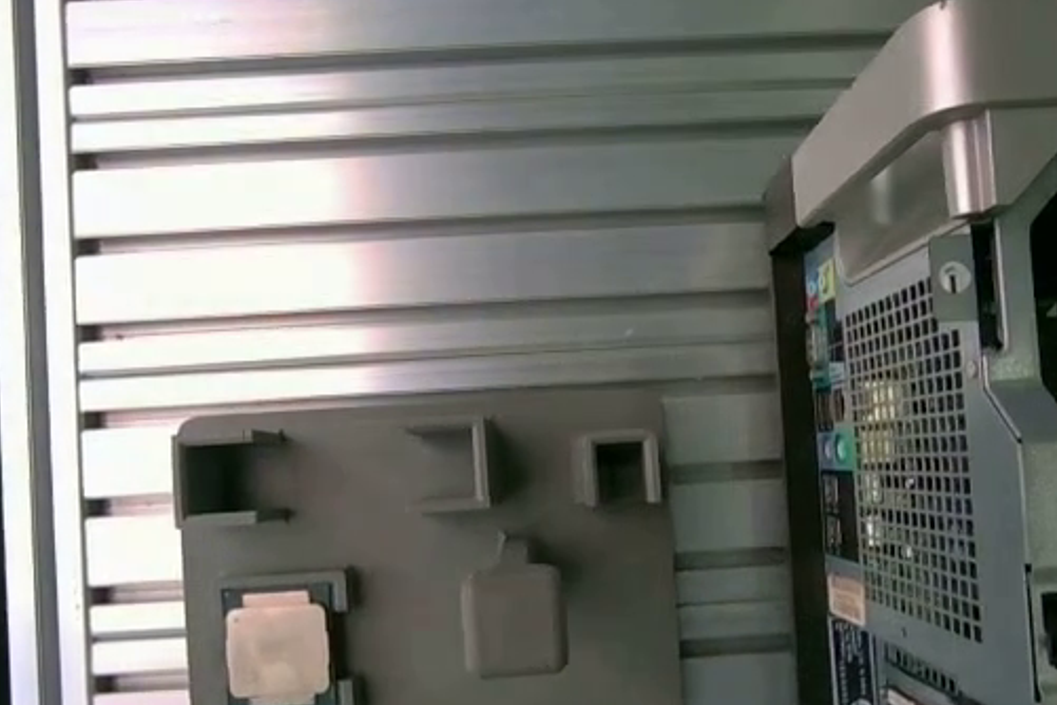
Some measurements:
Input: Is the breadth of the small grey holder bracket at pixel x=617, y=465 smaller than 2 centimetres? True or false?
Output: false
Input: How far away does the small grey holder bracket at pixel x=617, y=465 sit from the point where this was shot, in centimetres?
Output: about 36.6 centimetres
